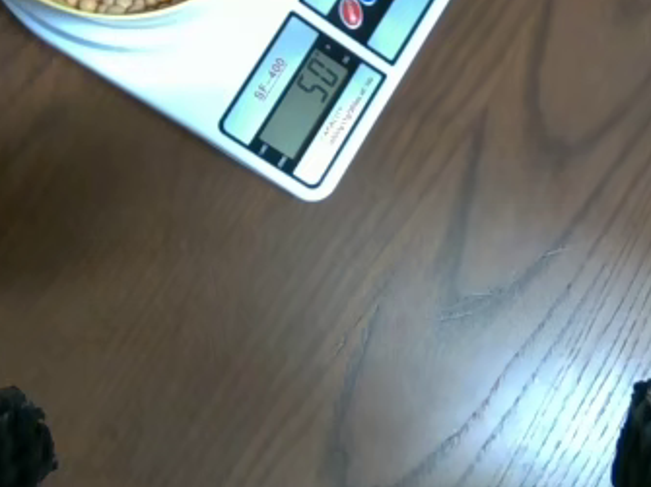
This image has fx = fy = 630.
Q1. Is the scale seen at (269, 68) further left than the gripper is?
A1. Yes

Q2. how far is the scale in front of gripper along the direction its pointing
A2. About 22.7 cm

